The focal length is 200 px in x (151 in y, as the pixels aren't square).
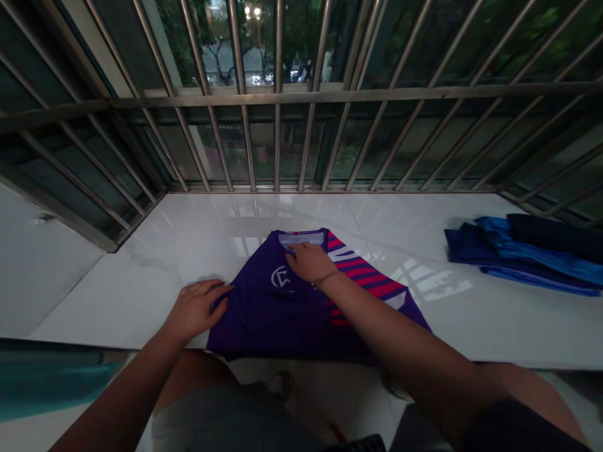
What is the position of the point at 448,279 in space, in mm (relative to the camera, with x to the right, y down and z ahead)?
(841, 418, 1360)

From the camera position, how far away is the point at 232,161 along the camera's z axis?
446.7cm

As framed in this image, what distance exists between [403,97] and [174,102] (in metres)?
0.640

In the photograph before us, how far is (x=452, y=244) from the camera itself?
0.669m

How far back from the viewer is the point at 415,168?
84.7 centimetres

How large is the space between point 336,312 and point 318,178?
0.674 metres

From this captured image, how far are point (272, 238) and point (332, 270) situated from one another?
24.7 cm

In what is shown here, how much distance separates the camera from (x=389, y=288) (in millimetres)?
542

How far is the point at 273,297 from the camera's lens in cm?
47.6

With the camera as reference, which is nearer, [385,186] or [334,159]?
[334,159]

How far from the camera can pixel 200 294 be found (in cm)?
41.0

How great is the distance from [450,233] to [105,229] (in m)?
1.079

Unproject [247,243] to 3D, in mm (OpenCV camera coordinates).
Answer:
(-347, 147, 1195)

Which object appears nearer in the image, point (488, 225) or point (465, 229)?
point (488, 225)

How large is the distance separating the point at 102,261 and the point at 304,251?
59.3cm

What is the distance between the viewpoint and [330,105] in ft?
2.004

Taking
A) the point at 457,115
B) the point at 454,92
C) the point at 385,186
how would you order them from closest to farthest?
the point at 454,92 < the point at 457,115 < the point at 385,186

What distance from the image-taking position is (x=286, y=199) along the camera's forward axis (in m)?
0.930

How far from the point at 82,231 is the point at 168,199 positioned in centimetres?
38.3

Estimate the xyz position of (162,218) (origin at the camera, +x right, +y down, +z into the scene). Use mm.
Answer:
(-627, -43, 777)

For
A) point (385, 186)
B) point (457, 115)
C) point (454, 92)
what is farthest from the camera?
point (385, 186)

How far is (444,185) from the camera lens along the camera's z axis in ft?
3.167

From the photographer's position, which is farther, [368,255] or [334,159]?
[334,159]
